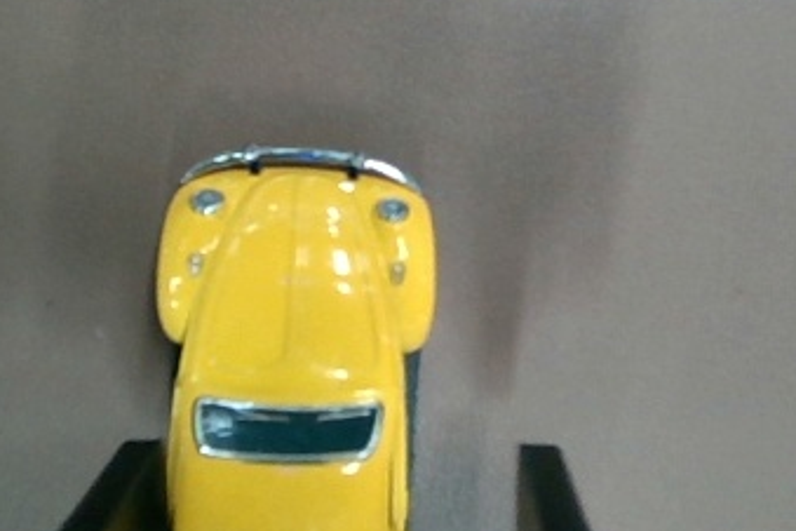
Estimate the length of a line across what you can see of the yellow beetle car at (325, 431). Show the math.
True span ≈ 3.7 cm
Endpoints: (170, 431), (412, 431)
Span in the image = 412 - 170 = 242 px
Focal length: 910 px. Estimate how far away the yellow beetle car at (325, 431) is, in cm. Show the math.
Depth = focal length × true span / span in the image = 910 × 3.7 / 242 = 13.9 cm
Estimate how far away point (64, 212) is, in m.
0.164
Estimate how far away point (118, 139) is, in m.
0.163
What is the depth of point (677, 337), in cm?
17.7
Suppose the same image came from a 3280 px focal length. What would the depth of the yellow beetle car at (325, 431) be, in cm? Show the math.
Depth = focal length × true span / span in the image = 3280 × 3.7 / 242 = 50.1 cm
